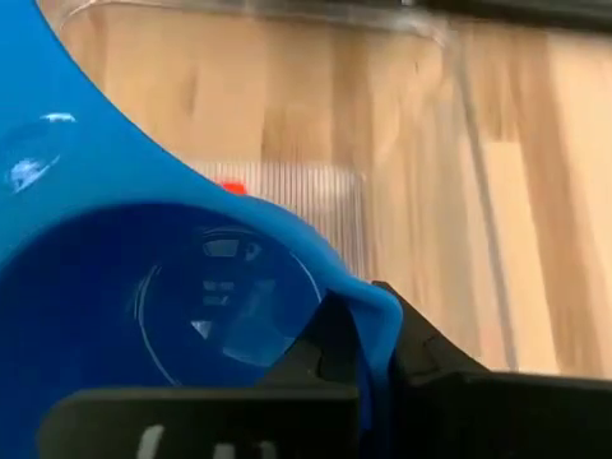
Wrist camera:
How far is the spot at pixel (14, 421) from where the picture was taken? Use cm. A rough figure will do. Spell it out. ten centimetres
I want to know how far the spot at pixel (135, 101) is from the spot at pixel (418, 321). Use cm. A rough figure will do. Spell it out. twenty-three centimetres
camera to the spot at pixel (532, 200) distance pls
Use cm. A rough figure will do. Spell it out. twenty-seven centimetres
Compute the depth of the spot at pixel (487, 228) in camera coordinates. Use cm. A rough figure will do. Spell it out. twenty-six centimetres
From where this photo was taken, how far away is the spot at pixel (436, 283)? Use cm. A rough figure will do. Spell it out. twenty-four centimetres
